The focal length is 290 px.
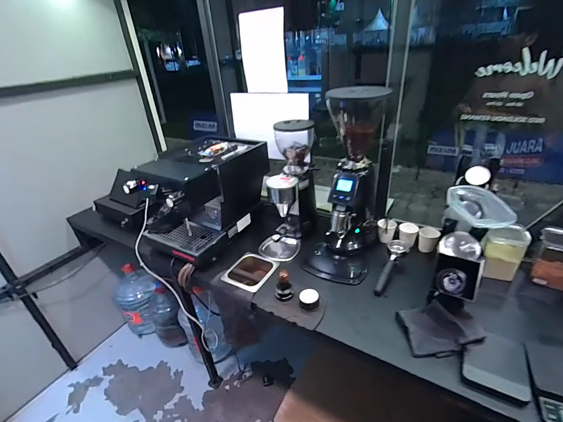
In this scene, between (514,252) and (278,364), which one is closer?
(514,252)

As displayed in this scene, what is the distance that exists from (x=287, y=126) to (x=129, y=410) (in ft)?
5.553

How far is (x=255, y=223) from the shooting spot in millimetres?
1351

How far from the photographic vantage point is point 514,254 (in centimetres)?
90.6

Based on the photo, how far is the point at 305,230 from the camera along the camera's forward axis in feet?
3.952

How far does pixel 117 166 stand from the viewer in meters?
1.770

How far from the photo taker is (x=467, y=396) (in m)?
0.674

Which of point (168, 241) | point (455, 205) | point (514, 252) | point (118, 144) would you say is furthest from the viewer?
point (118, 144)

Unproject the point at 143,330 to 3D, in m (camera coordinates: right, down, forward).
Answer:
(-0.974, 0.843, 2.038)

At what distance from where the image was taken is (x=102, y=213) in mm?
1529

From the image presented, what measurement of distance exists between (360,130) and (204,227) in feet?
2.314

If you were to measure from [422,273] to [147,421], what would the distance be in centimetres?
155.1

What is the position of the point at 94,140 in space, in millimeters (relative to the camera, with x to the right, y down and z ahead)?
(-1082, -404, 1671)

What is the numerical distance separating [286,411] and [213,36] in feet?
6.041

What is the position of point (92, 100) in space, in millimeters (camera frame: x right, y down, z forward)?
(-1066, -622, 1635)

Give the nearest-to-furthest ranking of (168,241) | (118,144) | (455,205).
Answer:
(455,205)
(168,241)
(118,144)

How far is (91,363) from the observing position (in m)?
1.820

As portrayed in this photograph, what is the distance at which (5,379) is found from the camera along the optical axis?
59.23 inches

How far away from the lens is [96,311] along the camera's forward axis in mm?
1867

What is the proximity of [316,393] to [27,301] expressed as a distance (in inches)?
64.05

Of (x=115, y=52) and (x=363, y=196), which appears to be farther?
(x=115, y=52)

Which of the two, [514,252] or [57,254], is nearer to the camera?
[514,252]

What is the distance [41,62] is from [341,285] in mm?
1761
